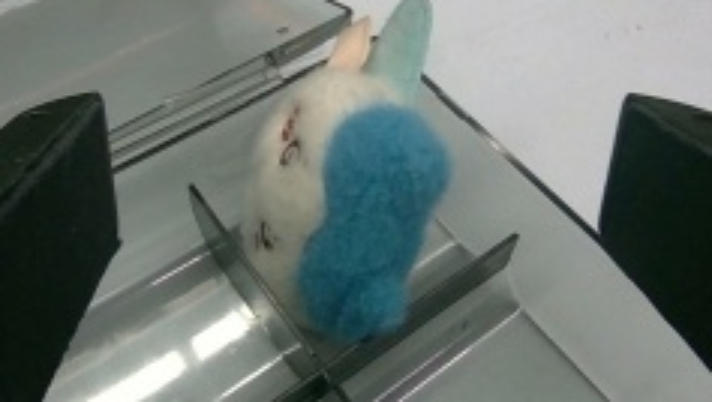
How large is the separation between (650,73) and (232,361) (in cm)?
17.8

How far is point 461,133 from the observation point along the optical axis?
16.6cm

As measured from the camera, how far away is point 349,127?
144 mm

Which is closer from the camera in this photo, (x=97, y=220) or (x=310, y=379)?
(x=97, y=220)

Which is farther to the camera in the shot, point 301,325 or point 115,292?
point 115,292

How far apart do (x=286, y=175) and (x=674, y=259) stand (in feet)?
0.27

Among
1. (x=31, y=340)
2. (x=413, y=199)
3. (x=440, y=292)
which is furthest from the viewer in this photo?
(x=440, y=292)

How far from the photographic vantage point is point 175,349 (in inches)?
6.64

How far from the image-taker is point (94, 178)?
9.6cm

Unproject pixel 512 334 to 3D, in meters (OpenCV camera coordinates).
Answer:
(0.041, 0.035, 0.178)

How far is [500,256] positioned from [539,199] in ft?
0.07

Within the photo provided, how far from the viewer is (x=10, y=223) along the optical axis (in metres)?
0.07

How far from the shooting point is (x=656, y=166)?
9.6cm

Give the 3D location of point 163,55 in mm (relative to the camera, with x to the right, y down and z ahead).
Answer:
(-69, -52, 226)

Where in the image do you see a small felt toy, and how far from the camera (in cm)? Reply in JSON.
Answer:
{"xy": [337, 196], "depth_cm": 14.2}

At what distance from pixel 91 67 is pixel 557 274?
16.8 centimetres

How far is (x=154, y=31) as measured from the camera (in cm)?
23.3

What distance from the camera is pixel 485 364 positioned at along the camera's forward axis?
0.569 feet
